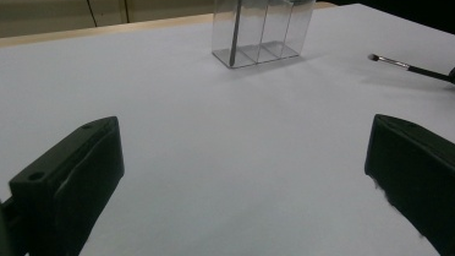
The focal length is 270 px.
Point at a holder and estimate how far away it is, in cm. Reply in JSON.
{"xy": [275, 9], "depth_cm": 32.6}
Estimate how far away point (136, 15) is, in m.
1.510
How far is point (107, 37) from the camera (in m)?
0.407
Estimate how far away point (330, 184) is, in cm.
21.3
